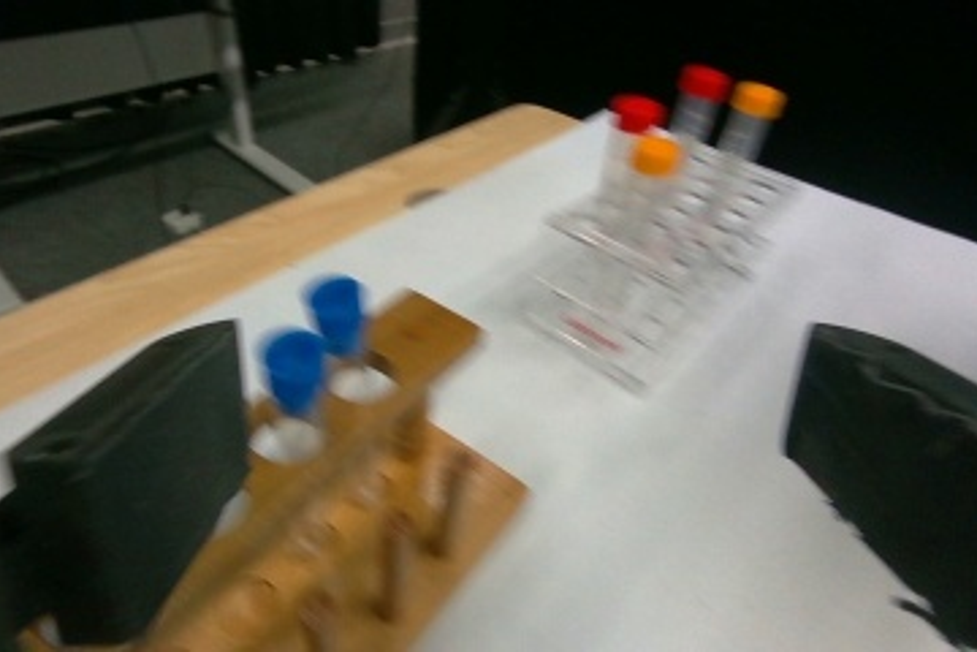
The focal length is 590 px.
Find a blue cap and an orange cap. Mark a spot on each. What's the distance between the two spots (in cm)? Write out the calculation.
Blue cap: pixel (291, 354), depth ~ 14.5 cm
Orange cap: pixel (758, 101), depth ~ 32.8 cm
Gap in the image plane ~ 24.7 cm
Depth gap = 32.8 - 14.5 = 18.3 cm
Straight-line distance = sqrt(gap in the image plane**2 + depth gap**2) = sqrt(24.7**2 + 18.3**2) = 30.7 cm
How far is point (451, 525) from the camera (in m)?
0.207
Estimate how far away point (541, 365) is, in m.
0.324
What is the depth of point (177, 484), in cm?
7.2
